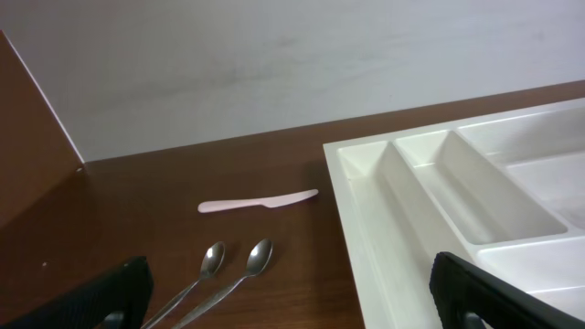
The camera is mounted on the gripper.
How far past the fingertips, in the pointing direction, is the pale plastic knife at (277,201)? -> Ignoring sideways offset, the pale plastic knife at (277,201) is ahead of the fingertips along the approach axis by 276mm.
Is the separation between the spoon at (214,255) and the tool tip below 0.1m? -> Nope
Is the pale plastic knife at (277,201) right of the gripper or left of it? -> To center on the pale plastic knife at (277,201), the arm must translate left.
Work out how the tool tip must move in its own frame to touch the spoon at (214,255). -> In the end effector's own frame, reaching the spoon at (214,255) takes a move of 89mm left, 166mm down and 184mm forward.
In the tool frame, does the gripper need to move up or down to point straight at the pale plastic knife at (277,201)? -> In gripper coordinates, pointing straight at the pale plastic knife at (277,201) requires the gripper to move down.
